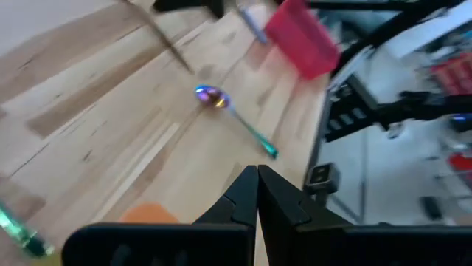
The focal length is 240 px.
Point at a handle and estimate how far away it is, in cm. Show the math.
Location: (269, 148)
Edges: (231, 106), (276, 155)
Span in the image = √((276 - 231)² + (155 - 106)²) = 67 px
True span ≈ 11.3 cm
Distance = focal length × true span / span in the image = 240 × 11.3 / 67 = 40.5 cm
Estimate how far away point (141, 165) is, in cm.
26.5
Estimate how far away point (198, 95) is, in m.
0.353
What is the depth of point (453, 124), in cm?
472.3
